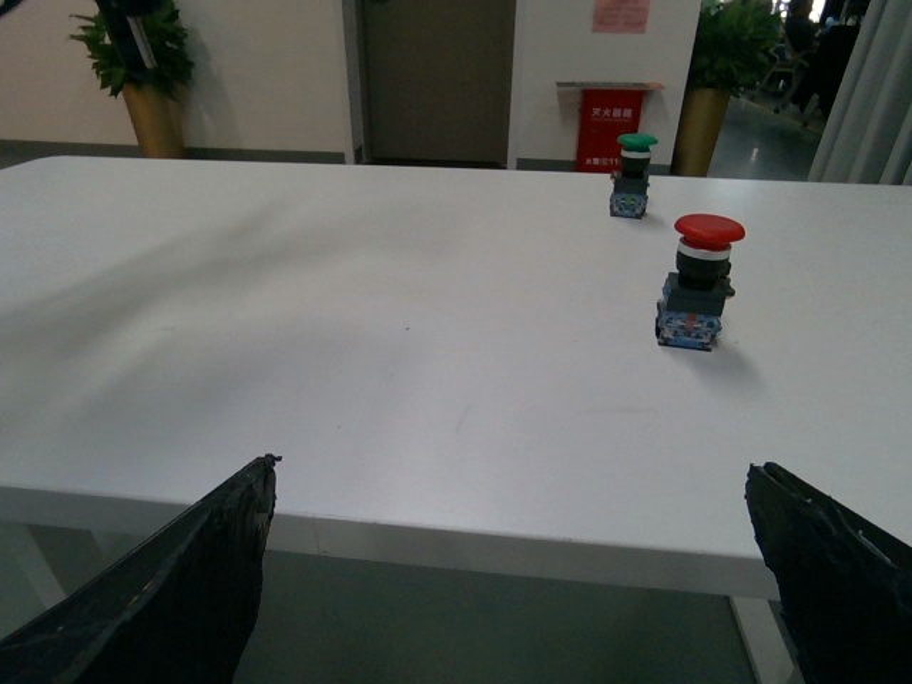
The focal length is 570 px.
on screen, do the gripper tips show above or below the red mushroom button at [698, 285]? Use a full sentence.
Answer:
In the image, the gripper tips are below the red mushroom button at [698, 285].
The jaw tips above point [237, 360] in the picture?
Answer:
No.
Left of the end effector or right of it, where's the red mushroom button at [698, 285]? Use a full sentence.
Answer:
In this image, the red mushroom button at [698, 285] sits on the gripper's right.
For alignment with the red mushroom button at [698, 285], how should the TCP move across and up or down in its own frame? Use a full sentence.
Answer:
The alignment correction needed for the red mushroom button at [698, 285] in the tool frame is 13.0 centimeters to the right and 6.1 centimeters down.
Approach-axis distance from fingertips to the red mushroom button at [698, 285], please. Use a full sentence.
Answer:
Measured along the approach axis, the fingertips are short of the red mushroom button at [698, 285] by 22.3 centimeters.
